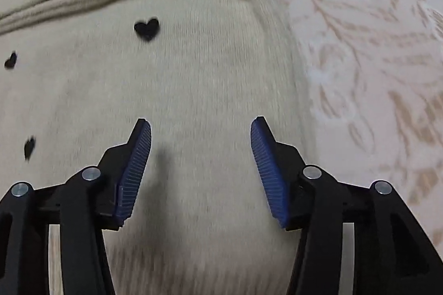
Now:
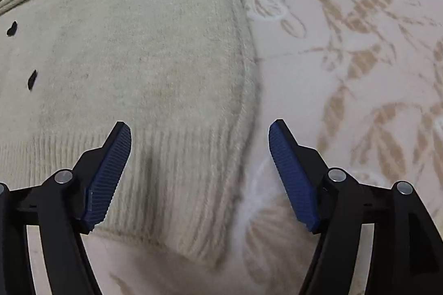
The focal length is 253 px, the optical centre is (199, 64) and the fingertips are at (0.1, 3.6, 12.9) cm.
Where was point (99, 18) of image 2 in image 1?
[117, 81]
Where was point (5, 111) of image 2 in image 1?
out of view
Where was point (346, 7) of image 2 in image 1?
[417, 109]
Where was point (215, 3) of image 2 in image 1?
[276, 99]
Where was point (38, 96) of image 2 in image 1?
[37, 171]
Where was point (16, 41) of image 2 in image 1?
[14, 79]
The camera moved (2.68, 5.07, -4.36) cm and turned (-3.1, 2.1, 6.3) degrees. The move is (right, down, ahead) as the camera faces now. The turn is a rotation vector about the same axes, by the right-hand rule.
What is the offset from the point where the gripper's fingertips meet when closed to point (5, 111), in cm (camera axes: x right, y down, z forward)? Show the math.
Same point in image 1: out of view, so can't triangulate
Depth ≈ 18.1 cm
Right of the camera ≈ -18.1 cm
Down from the camera ≈ 4.4 cm
From the fingertips = (right, down, depth) − fingertips = (-18.1, 4.4, 18.1) − (0.1, 3.6, 12.9) = (-18.2, 0.8, 5.2) cm
Between the fingers? no
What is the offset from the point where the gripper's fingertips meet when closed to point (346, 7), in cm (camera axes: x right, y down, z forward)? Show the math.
Same point in image 1: (417, 109)
Lens distortion: too large to triangulate
Depth ≈ 16.6 cm
Right of the camera ≈ 11.2 cm
Down from the camera ≈ -4.3 cm
From the fingertips = (right, down, depth) − fingertips = (11.2, -4.3, 16.6) − (0.1, 3.6, 12.9) = (11.1, -7.9, 3.7) cm
Between the fingers? no
